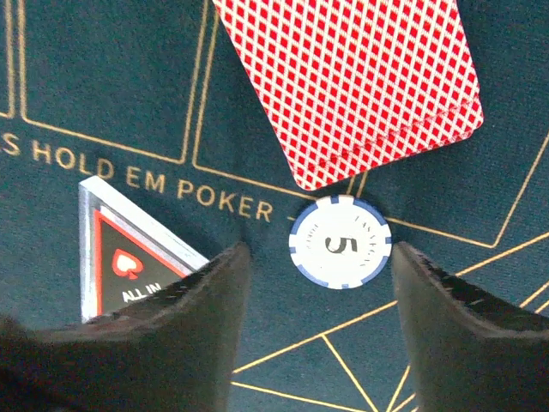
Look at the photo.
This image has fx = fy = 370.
Q: What's the z-distance of the round blue-and-white plastic poker chip from the camera? Reply in plain English.
A: Maybe 14.5 cm.
Q: Width of the round blue-and-white plastic poker chip please. Reply in plain English.
A: About 4.0 cm.
